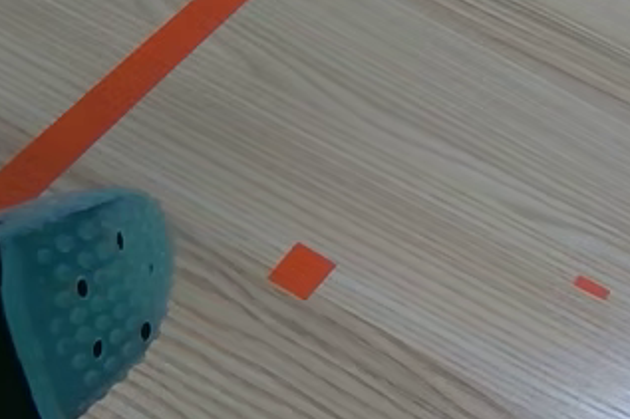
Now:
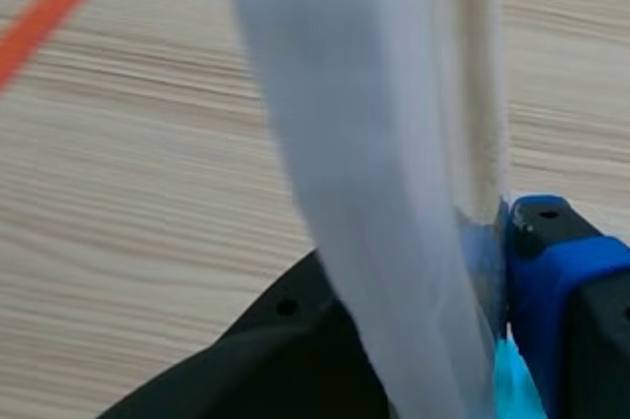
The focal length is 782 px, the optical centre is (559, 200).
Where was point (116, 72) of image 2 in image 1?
out of view
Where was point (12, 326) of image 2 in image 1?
[298, 141]
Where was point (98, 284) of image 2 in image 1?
[361, 128]
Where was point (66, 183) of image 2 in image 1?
[344, 42]
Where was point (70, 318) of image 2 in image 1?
[339, 148]
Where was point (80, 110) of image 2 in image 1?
out of view
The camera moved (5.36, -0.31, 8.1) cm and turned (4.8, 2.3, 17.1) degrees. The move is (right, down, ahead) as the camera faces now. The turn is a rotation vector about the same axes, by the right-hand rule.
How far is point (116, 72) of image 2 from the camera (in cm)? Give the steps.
Same point in image 1: out of view, so can't triangulate
Depth ≈ 32.1 cm
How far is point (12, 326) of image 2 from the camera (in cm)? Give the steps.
Same point in image 1: (298, 141)
Lens distortion: too large to triangulate
Depth ≈ 25.1 cm
